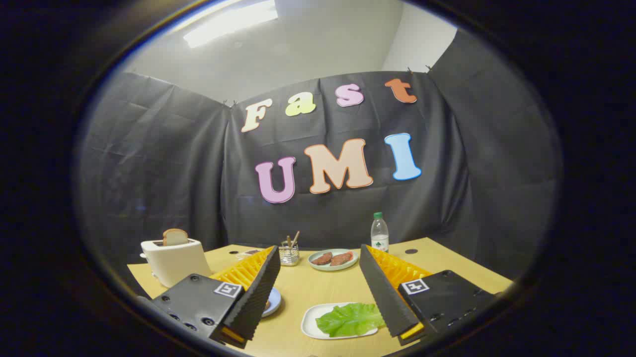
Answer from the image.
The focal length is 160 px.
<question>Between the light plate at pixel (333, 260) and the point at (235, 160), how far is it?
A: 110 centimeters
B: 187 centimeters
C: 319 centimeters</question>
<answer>A</answer>
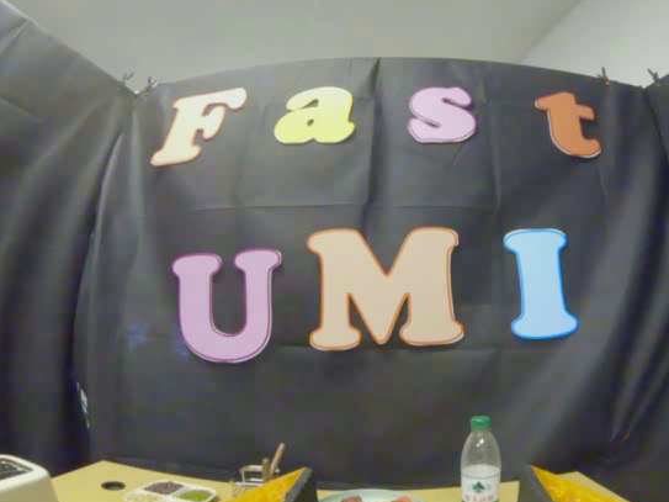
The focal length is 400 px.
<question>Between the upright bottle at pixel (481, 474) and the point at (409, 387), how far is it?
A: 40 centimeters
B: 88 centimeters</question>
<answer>A</answer>
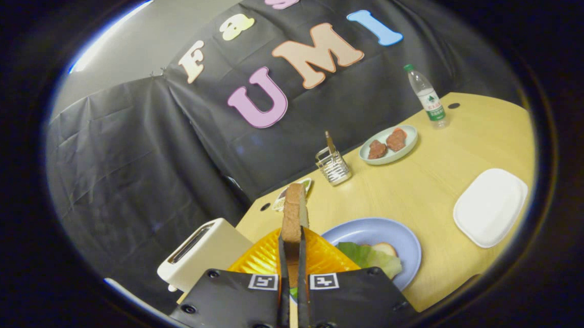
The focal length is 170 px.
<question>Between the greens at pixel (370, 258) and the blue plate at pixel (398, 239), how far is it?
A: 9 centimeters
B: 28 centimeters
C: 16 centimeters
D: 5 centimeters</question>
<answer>D</answer>
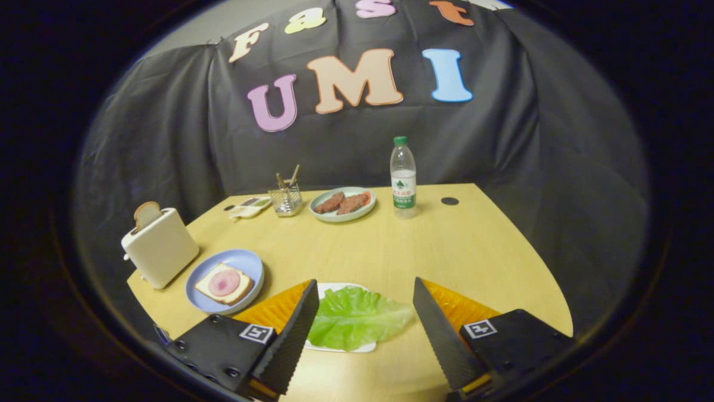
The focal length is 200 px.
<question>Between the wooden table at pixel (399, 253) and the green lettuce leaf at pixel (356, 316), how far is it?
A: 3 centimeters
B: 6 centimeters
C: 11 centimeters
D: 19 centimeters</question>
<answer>D</answer>
